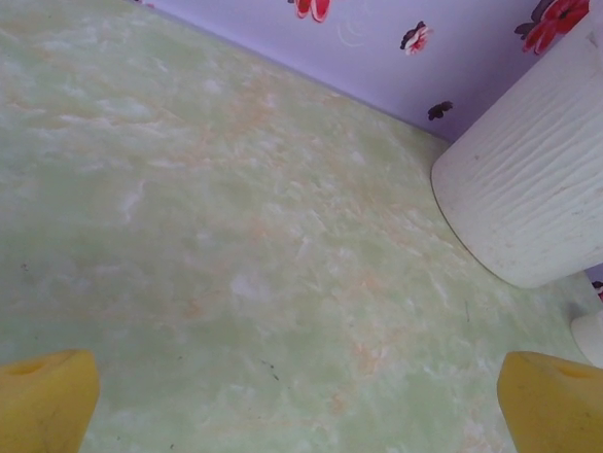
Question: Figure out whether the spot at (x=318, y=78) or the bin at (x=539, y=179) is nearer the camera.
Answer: the bin at (x=539, y=179)

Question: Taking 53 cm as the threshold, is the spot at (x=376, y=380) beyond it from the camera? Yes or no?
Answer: no

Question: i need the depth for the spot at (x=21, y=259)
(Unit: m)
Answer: 0.225 m

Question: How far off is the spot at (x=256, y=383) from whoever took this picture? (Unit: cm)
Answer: 26.2 cm

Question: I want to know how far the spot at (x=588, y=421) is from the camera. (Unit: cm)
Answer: 6.9 cm

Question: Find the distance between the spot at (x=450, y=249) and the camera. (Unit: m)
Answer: 0.480 m

